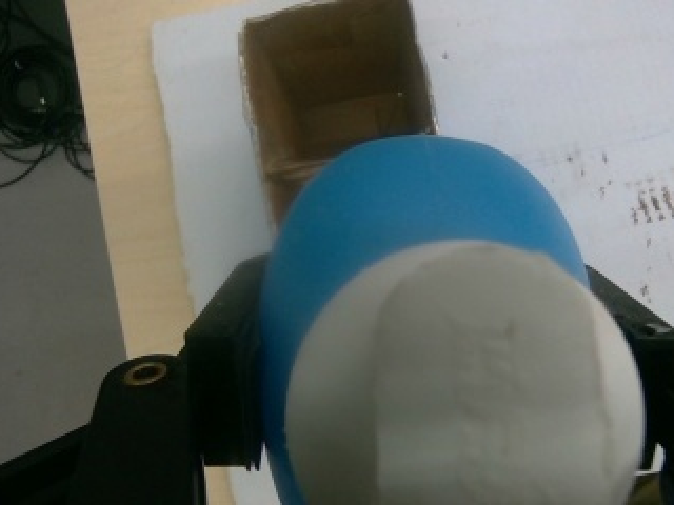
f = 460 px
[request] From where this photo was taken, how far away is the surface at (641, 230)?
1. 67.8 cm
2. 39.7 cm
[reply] 2
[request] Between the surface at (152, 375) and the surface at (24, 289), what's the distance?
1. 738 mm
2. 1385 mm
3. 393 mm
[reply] 2
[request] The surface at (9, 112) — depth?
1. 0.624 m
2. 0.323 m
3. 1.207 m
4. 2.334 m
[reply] 3
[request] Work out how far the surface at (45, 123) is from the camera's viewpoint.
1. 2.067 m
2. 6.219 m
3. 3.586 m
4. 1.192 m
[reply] 4
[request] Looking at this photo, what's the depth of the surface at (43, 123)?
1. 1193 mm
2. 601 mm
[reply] 1
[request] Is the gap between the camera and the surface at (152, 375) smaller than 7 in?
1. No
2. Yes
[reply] 2
